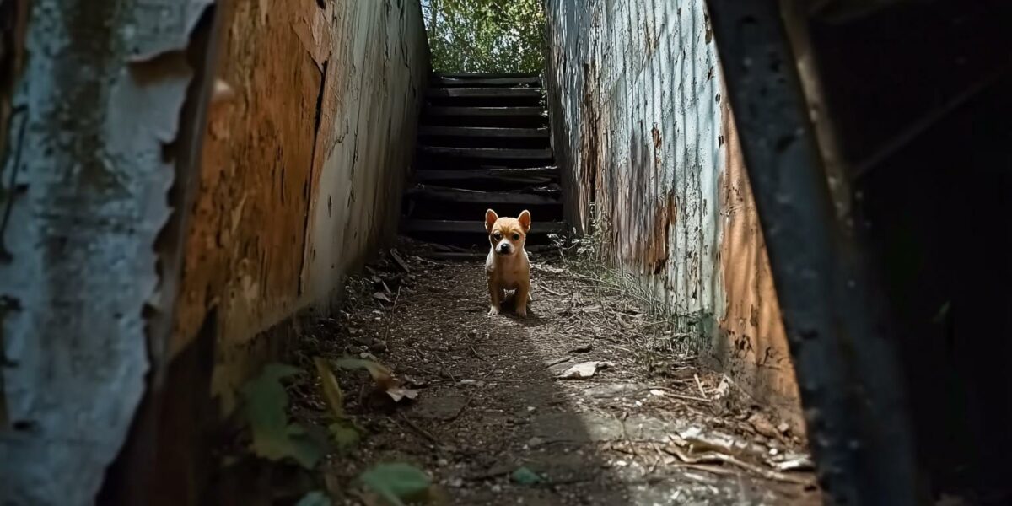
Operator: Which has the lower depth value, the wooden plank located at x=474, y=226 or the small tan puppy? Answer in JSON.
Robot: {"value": "small tan puppy"}
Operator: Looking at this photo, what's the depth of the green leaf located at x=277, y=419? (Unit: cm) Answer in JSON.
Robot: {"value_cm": 107.8}
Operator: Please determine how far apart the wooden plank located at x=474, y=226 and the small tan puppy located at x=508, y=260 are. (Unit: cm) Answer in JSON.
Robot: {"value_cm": 115.3}
